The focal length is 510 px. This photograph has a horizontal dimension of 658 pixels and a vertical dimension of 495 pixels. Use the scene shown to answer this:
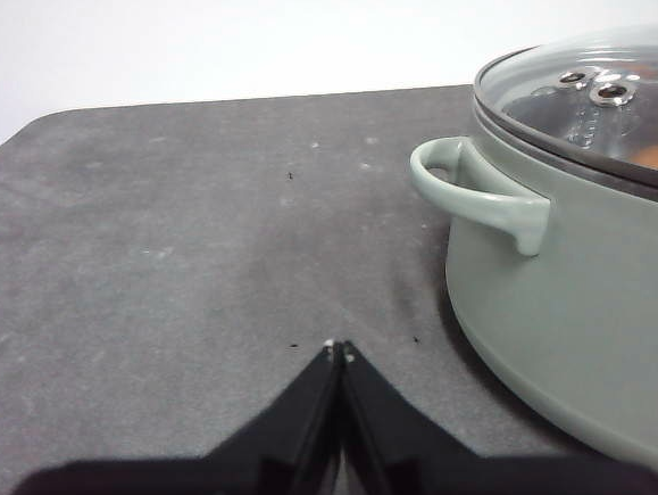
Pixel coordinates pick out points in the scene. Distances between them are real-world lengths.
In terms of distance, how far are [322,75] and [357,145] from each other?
21.4 cm

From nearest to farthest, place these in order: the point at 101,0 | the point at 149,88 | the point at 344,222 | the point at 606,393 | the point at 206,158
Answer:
the point at 606,393 < the point at 344,222 < the point at 206,158 < the point at 101,0 < the point at 149,88

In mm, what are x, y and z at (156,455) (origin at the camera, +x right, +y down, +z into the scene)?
(-82, 99, 247)

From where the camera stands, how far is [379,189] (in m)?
0.480

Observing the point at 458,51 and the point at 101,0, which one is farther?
the point at 458,51

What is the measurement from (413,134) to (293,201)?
203 mm

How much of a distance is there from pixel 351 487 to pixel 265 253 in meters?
0.287

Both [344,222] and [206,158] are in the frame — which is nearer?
[344,222]

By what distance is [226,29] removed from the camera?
27.52 inches

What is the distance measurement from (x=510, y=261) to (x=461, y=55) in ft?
1.973

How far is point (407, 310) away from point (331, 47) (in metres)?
0.505

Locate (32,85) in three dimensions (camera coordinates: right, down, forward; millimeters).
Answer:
(-406, -221, 722)

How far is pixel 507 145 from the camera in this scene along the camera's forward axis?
0.211m

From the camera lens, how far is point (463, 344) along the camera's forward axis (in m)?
0.301

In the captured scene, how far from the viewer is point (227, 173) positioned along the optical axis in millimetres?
526

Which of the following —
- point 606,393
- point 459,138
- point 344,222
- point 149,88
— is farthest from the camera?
point 149,88

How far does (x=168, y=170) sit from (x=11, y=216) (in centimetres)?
14.6

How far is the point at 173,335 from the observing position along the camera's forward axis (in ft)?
1.051

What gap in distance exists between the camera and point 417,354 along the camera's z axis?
0.296 metres

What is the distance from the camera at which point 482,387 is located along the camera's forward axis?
0.273 m

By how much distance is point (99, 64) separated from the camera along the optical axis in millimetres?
712

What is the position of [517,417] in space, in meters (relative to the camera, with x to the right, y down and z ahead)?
(0.094, 0.085, 0.256)

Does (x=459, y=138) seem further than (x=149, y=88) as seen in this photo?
No
